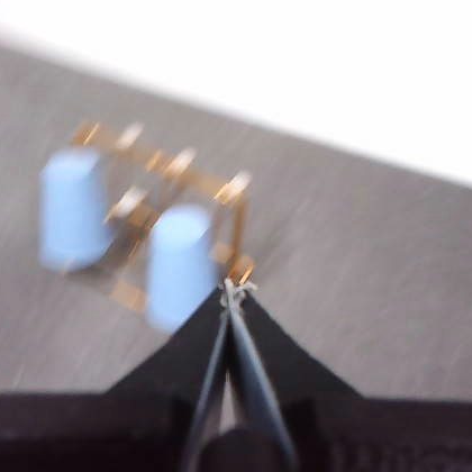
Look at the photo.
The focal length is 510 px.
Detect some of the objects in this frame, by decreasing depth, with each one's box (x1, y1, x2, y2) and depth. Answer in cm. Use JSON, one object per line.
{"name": "blue cup", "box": [39, 147, 114, 271], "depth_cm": 56.3}
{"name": "blue cup", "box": [146, 205, 218, 332], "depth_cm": 52.4}

